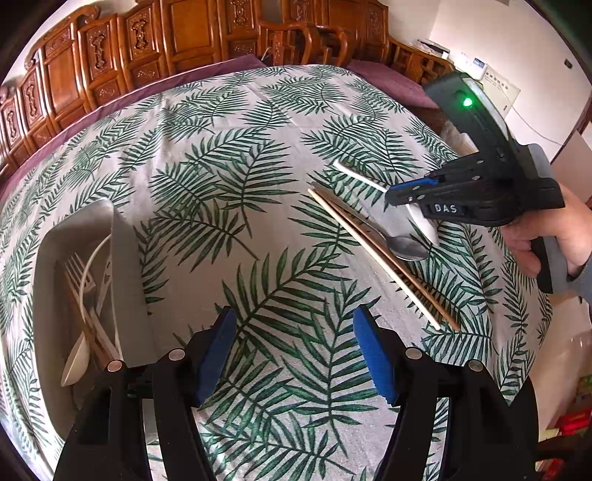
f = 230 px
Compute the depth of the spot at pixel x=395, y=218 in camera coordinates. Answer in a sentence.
In this image, the depth of the spot at pixel x=395, y=218 is roughly 23.3 centimeters.
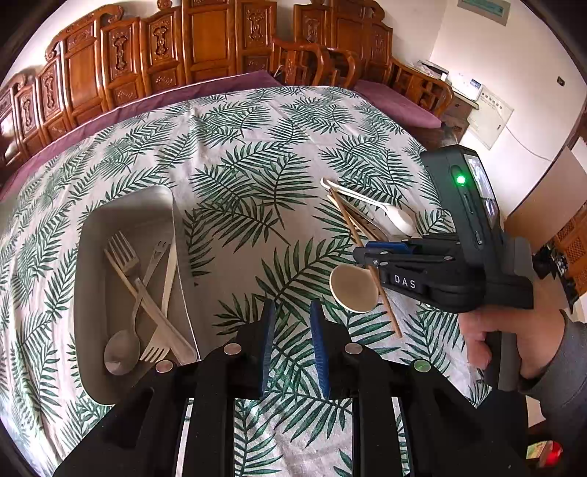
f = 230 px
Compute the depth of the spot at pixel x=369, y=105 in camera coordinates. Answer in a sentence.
In this image, the depth of the spot at pixel x=369, y=105 is roughly 53.1 centimeters.
